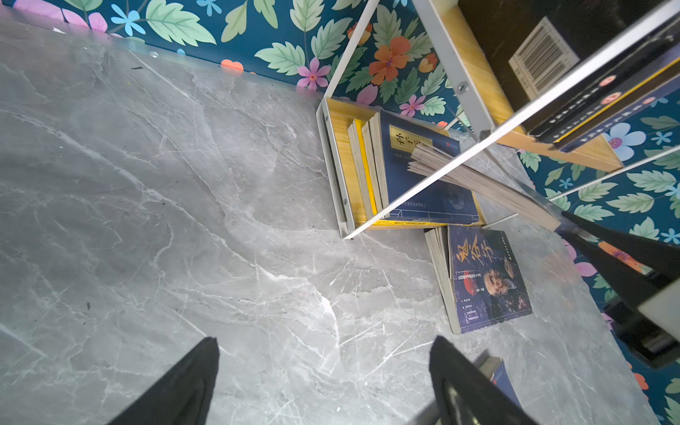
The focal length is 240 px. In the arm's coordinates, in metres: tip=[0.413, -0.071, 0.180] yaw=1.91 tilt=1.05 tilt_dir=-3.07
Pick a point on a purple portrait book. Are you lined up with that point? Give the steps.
Purple portrait book: pixel (486, 279)
Spot straight below the gripper: (249, 359)
Gap right in the picture ~ 0.370 m
Gap up in the picture ~ 0.108 m
Picture right, in the arm's axes = (cos(yaw), sin(yaw)) = (cos(1.91), sin(1.91)) = (-0.333, 0.943)
Picture up, in the arm's axes = (-sin(yaw), cos(yaw)) = (-0.943, -0.333)
Move = gap right * picture right + gap up * picture up = 0.370 * (-0.333, 0.943) + 0.108 * (-0.943, -0.333) = (-0.225, 0.313) m
Target = tip + move = (0.413, -0.071) + (-0.225, 0.313) = (0.188, 0.242) m
Length of the move = sqrt((-0.225)**2 + 0.313**2) = 0.385 m
Lined up (within 0.02 m)? 0.385 >= 0.02, so no
